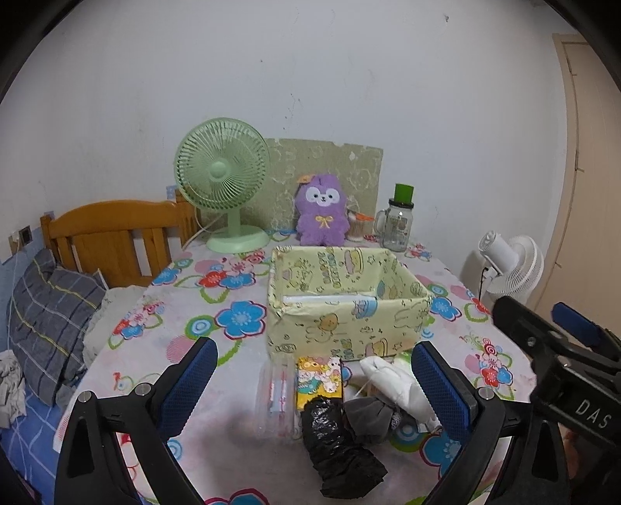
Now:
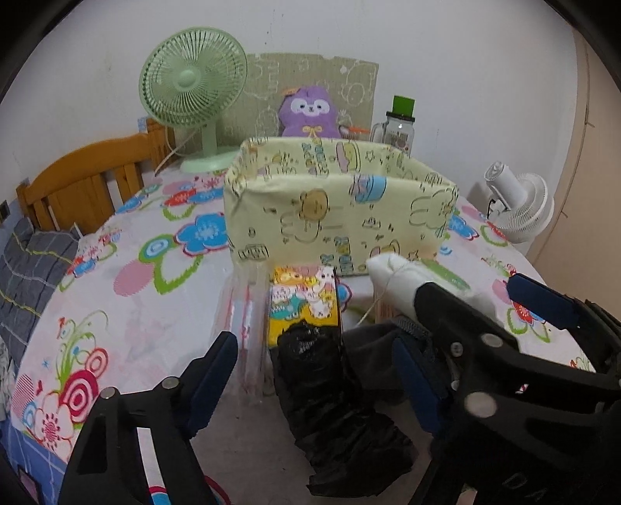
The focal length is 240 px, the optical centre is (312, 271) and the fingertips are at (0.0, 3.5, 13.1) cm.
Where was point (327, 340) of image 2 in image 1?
[335, 407]
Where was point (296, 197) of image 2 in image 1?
[317, 318]
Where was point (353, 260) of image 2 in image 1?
[353, 352]
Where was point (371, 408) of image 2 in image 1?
[360, 446]
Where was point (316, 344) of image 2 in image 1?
[328, 409]
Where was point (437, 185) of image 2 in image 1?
[415, 298]
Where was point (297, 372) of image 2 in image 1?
[316, 426]
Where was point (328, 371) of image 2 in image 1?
[335, 425]
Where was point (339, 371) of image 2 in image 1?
[341, 425]
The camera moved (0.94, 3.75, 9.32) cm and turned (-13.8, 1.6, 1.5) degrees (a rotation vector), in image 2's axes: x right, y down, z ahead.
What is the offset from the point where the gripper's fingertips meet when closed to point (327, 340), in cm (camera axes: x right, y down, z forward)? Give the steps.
Same point in image 1: (335, 407)
Lens distortion: too large to triangulate
Depth by eye ≈ 13.0 cm
Right of the camera ≈ 0.8 cm
Down from the camera ≈ 3.9 cm
Offset = (right, down, depth) - fingertips = (0.8, 3.9, 13.0) - (0.0, 3.5, 13.1) = (0.8, 0.4, -0.1) cm
Between the fingers? yes
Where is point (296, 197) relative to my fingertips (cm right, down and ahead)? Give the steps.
Same point in image 1: (317, 318)
Lens distortion: small
Corrected for the turn = (317, 318) rotated by (13.8, -1.6, -1.5) degrees = (311, 260)
Parallax in y = 260 - 197 = 63 px
Pixels from centre = 260 - 271 = -11 px
Depth = (focal length · move down - pixels from centre · move ahead) / parallax = (240 · 3.75 - (-11) · 9.32) / 63 = (900 - (-102.52)) / 63 = 1002.52 / 63 = 15.9 cm
Right of the camera ≈ -1.1 cm
Down from the camera ≈ -5.1 cm
Offset = (right, down, depth) - fingertips = (-1.1, -5.1, 15.9) - (0.0, 3.5, 13.1) = (-1.1, -8.6, 2.8) cm
Between the fingers? no
